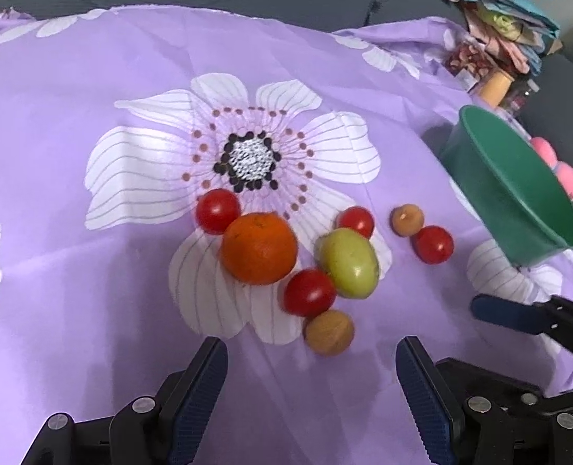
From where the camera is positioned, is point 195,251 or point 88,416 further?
point 195,251

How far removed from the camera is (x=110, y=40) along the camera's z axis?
10.97 inches

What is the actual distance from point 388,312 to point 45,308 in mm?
205

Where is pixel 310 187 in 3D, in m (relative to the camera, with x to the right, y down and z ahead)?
(0.018, -0.034, 0.239)

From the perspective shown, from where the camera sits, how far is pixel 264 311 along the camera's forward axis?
174mm

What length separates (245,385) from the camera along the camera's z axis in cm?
13.9

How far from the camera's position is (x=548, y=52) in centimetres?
63.6

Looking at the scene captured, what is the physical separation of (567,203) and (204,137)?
41.6cm

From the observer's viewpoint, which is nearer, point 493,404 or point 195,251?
point 493,404

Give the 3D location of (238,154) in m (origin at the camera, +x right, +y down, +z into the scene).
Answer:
(-0.034, -0.055, 0.220)

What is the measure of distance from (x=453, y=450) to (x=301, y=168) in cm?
21.2

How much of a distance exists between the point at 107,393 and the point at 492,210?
30.6 centimetres

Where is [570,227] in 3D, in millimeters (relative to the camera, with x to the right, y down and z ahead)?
(334, -15, 270)

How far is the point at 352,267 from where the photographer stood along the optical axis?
18.0 centimetres

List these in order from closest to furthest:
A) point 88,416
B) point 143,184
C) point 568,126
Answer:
point 88,416 → point 143,184 → point 568,126

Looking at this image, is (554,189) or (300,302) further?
(554,189)

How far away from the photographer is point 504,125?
331 millimetres

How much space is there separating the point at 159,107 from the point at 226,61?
5.49 inches

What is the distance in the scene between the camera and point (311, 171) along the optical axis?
0.244m

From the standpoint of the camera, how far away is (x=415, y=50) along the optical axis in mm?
602

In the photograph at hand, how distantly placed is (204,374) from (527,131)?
0.958 m

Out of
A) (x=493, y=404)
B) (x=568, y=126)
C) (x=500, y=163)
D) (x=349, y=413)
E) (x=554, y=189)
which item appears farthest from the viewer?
(x=568, y=126)

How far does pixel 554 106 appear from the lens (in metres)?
0.597
